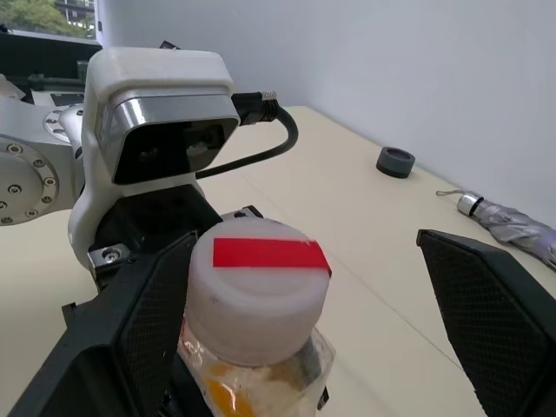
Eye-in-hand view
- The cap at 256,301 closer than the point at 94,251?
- Yes
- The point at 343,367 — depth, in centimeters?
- Around 26.6 centimeters.
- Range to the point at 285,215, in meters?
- Close to 0.437 meters.
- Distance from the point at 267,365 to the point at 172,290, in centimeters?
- Somewhere around 3.9 centimeters.
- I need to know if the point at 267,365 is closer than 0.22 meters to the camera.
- Yes
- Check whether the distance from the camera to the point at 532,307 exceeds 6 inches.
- No
